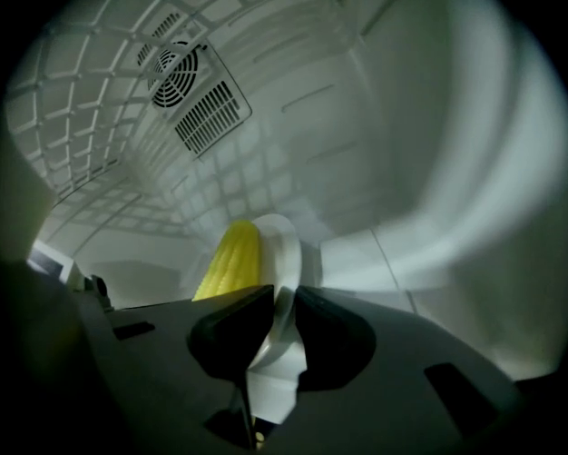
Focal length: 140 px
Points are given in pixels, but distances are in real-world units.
Distance (the spot at (364, 107), the spot at (257, 127))	10.9 cm.
Distance (the spot at (235, 145), the spot at (265, 202))	8.0 cm.
depth difference (the spot at (162, 279) farther than the spot at (364, 107))	8.9 cm.
the spot at (257, 127) distance from lens	12.4 cm.
point-to-point distance the spot at (210, 222)–the spot at (303, 128)	19.5 cm.
farther target (the spot at (303, 128), the spot at (265, 202))	The spot at (265, 202).
